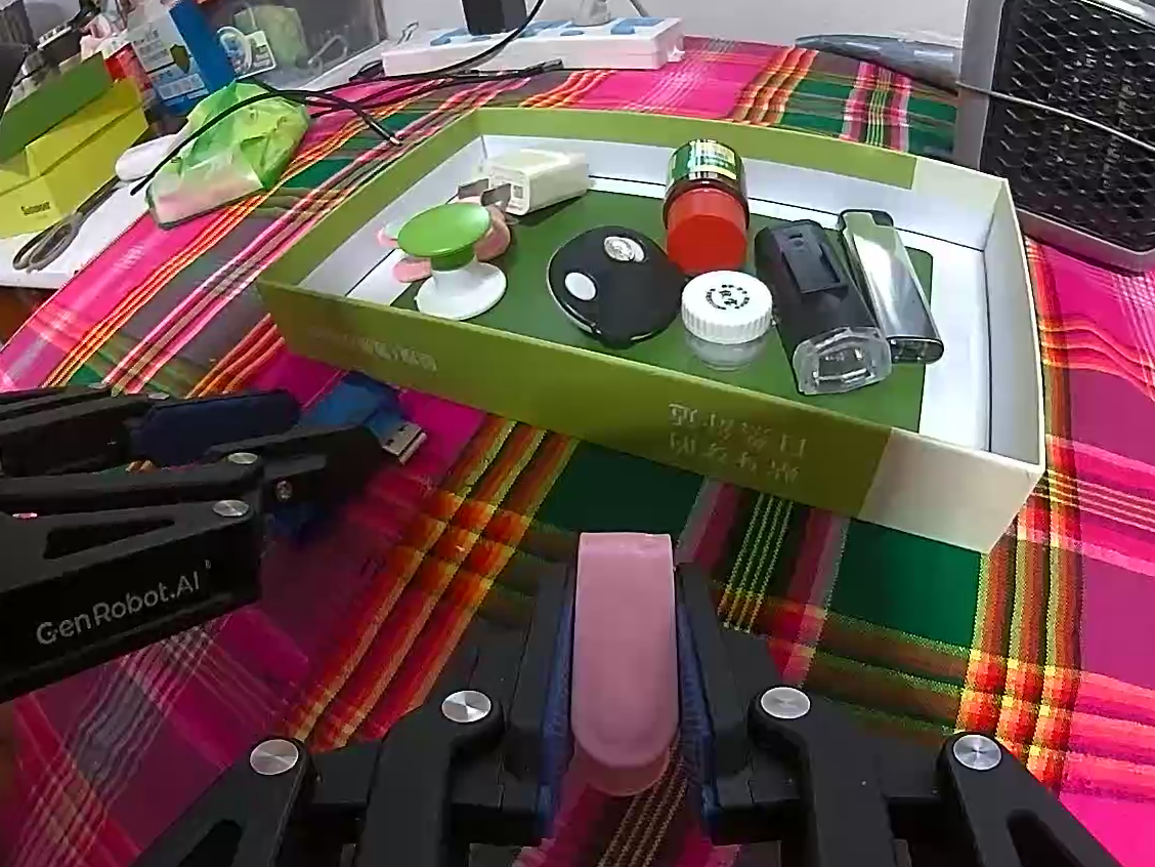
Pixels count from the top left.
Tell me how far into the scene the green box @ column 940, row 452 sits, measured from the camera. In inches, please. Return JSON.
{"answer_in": 4.7}
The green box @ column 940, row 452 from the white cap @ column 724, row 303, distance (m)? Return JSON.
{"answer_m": 0.079}
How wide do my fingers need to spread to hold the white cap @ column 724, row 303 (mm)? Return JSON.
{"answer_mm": 26}
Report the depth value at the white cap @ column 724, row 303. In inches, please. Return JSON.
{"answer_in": 7.0}
